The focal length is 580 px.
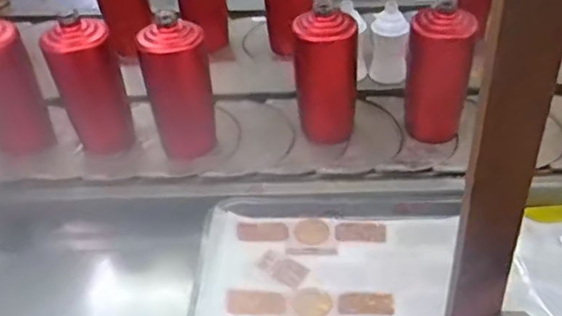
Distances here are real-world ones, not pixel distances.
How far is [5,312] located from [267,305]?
306 millimetres

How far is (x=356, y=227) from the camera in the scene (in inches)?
27.66

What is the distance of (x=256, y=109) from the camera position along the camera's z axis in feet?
2.90

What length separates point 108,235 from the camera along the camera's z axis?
75.9 cm

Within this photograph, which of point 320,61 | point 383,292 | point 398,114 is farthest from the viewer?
point 398,114

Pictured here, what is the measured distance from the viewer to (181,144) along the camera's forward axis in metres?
0.81

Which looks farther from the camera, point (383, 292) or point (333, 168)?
point (333, 168)

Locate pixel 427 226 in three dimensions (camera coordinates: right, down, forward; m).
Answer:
(0.176, 0.082, 0.689)

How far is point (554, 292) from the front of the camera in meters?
0.62

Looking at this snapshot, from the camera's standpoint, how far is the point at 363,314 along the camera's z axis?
2.005ft

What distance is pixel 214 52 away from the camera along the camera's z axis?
3.497 feet

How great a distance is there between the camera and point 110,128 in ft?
2.69

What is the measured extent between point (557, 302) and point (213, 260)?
0.38m

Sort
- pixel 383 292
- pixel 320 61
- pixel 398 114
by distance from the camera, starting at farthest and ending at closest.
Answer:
1. pixel 398 114
2. pixel 320 61
3. pixel 383 292

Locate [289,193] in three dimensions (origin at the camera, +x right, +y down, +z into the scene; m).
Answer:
(0.012, 0.046, 0.738)

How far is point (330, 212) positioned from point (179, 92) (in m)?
0.25

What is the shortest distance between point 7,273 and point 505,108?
62.2 cm

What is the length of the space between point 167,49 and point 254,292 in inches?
12.22

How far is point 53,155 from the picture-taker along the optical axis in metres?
0.85

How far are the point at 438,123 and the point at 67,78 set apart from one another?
489mm

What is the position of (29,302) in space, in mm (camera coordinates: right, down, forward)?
(-292, 169, 699)

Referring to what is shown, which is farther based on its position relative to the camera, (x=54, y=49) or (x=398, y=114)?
(x=398, y=114)
